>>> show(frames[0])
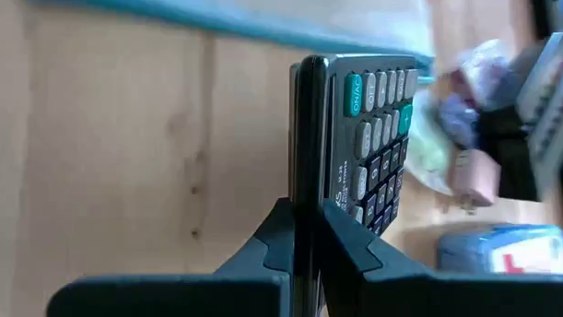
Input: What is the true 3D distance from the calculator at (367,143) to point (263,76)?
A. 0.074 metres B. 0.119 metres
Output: B
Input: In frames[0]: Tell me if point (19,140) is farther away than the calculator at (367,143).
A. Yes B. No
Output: A
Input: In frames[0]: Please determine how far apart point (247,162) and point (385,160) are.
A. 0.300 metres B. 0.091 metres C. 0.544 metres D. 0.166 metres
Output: B
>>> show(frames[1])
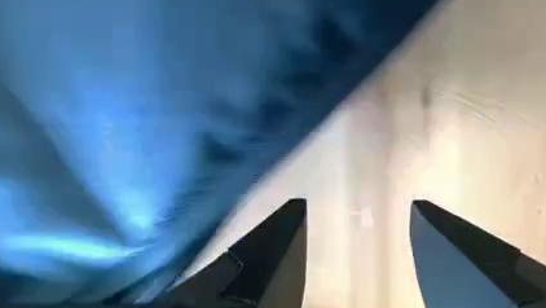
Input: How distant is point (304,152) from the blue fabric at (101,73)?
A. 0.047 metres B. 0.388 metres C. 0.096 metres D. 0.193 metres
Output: C
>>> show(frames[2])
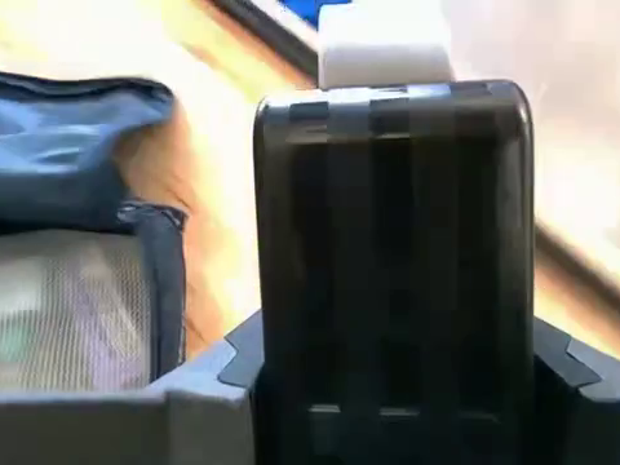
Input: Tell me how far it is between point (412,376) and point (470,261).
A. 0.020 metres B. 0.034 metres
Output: A
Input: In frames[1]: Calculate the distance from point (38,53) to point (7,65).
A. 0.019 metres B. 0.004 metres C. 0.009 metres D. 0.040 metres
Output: A
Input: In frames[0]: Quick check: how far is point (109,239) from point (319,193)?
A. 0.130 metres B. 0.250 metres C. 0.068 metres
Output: A
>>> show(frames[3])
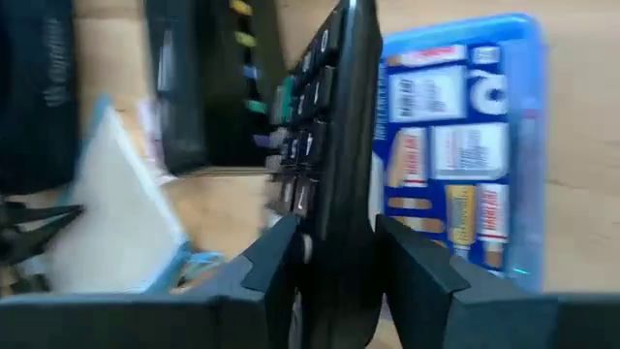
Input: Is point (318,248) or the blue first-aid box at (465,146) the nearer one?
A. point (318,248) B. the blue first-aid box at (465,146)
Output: A
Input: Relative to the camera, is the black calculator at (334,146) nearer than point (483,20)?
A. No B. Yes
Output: B
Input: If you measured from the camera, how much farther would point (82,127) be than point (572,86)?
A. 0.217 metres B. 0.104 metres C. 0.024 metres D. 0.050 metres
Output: A
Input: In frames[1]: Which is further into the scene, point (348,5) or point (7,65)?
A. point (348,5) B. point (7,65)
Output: B
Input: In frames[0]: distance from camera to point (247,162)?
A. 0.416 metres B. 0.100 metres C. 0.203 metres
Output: C
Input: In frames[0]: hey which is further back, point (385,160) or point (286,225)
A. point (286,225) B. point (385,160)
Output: B
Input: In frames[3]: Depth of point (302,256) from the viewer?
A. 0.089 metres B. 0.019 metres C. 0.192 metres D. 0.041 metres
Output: A
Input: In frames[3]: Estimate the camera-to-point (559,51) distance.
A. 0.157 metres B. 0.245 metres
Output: A
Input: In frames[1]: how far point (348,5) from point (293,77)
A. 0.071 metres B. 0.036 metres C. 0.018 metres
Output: B
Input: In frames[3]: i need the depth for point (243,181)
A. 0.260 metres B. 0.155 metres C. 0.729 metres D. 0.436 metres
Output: A
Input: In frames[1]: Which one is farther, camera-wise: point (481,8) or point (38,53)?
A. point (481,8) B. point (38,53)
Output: B
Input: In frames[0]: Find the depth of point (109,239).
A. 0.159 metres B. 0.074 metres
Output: A
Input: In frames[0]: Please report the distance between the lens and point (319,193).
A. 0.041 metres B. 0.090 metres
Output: B
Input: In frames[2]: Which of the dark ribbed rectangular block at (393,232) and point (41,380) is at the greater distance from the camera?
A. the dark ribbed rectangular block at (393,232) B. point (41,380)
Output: B
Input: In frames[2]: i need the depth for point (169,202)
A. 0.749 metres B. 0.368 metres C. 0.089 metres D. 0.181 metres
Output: B
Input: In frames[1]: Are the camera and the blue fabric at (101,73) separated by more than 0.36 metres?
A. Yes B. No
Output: B
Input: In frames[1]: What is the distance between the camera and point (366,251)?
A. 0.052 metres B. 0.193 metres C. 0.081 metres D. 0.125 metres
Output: B
